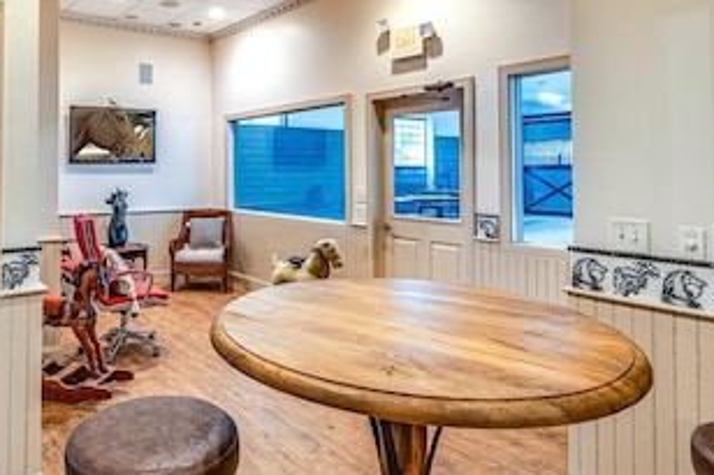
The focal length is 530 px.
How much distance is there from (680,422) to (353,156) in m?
3.06

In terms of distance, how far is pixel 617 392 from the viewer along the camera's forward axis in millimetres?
1109

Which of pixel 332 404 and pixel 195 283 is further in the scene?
pixel 195 283

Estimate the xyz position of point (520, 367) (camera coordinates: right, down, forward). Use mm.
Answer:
(284, 233, 1171)

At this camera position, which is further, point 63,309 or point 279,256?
point 279,256

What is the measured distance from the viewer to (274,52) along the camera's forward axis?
531 centimetres

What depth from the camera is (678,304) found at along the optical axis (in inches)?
86.2

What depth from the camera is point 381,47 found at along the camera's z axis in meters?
4.41

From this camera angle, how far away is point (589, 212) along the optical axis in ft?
7.74

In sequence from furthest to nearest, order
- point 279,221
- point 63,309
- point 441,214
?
point 279,221 → point 441,214 → point 63,309

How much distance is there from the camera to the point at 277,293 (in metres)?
1.60

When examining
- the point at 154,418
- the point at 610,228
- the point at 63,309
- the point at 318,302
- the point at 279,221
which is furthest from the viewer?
the point at 279,221

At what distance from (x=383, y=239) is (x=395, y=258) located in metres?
0.19

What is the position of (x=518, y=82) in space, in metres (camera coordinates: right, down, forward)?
(0.99, -1.06, 3.72)

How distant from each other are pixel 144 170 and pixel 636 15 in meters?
4.90

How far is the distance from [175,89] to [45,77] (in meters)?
2.66

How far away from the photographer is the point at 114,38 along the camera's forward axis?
5210mm

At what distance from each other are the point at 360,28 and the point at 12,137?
11.2 feet

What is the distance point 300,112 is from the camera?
5.29 meters

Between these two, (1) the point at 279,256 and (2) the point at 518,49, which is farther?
(1) the point at 279,256

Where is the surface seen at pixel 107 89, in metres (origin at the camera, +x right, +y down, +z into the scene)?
(-2.77, -1.64, 5.22)

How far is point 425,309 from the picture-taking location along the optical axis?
5.12 feet

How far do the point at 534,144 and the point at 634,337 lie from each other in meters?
1.83
